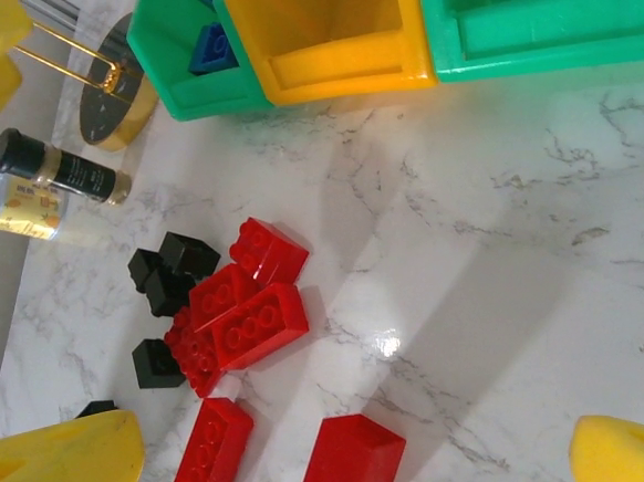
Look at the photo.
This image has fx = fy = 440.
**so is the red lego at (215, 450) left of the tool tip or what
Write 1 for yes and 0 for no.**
1

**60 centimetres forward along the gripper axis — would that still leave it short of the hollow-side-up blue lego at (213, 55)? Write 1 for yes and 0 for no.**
0

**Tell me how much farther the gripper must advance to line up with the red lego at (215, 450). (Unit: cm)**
roughly 12.7 centimetres

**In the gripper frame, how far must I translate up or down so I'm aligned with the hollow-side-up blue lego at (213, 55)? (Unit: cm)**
up: 8.2 centimetres

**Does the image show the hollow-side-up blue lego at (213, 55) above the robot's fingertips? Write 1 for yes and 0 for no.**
1

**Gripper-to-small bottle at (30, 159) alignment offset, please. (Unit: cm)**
left: 28.5 centimetres, up: 0.2 centimetres

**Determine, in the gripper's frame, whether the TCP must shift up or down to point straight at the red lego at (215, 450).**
down

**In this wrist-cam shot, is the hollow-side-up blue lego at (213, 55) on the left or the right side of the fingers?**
left

